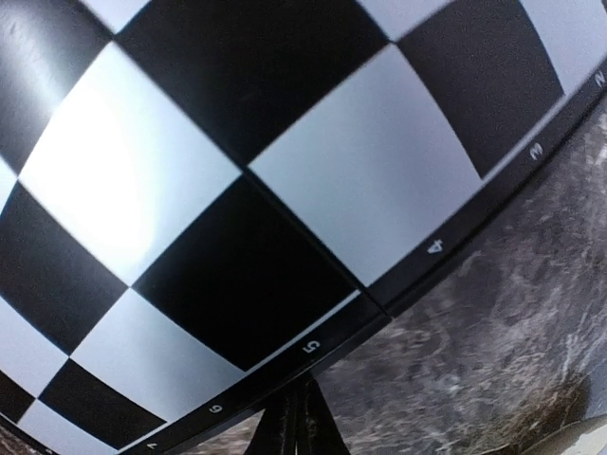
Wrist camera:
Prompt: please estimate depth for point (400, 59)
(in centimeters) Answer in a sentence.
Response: Point (400, 59) sits 5.8 centimeters from the camera.

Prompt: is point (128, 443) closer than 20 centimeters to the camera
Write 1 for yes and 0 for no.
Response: 1

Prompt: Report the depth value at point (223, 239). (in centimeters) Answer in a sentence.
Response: In camera coordinates, point (223, 239) has a depth of 6.8 centimeters.

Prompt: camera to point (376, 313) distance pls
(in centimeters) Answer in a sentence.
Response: From the lens, point (376, 313) is about 8.2 centimeters away.

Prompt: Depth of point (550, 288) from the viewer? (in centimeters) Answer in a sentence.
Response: From where the picture was taken, point (550, 288) is about 9.3 centimeters away.

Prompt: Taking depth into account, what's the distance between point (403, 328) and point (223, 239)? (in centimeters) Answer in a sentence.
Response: Point (403, 328) and point (223, 239) sit about 5.9 centimeters from each other.

